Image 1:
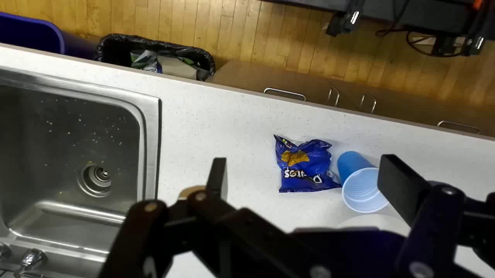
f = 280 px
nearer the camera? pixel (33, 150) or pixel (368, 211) pixel (368, 211)
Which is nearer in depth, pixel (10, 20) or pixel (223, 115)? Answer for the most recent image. pixel (223, 115)
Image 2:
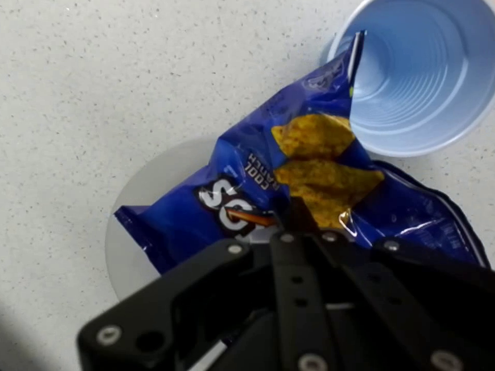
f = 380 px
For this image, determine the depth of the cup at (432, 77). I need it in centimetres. approx. 25.7 cm
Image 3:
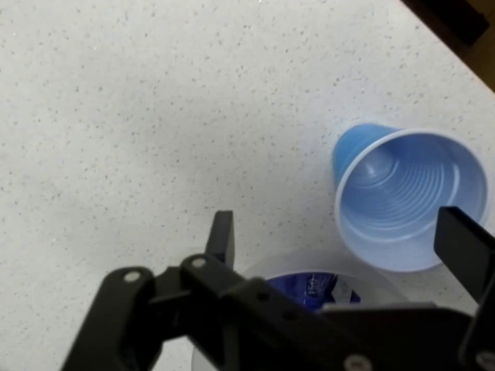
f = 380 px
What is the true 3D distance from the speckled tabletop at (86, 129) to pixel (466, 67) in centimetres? approx. 32.8 cm
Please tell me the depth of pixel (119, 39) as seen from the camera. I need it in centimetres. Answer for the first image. approx. 95.4 cm
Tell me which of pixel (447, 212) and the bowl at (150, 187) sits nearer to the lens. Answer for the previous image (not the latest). pixel (447, 212)
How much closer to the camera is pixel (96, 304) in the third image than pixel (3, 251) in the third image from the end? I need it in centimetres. 70.2 cm
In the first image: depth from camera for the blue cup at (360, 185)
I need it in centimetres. approx. 53.2 cm
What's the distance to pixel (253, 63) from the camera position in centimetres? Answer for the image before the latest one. approx. 31.6 cm
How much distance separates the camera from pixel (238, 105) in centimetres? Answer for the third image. approx. 32.4 cm
